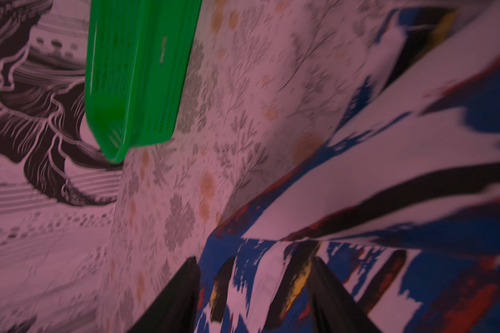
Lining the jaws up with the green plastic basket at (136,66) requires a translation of 6 inches to the left and 2 inches up.
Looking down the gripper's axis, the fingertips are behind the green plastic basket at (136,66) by 9 inches.
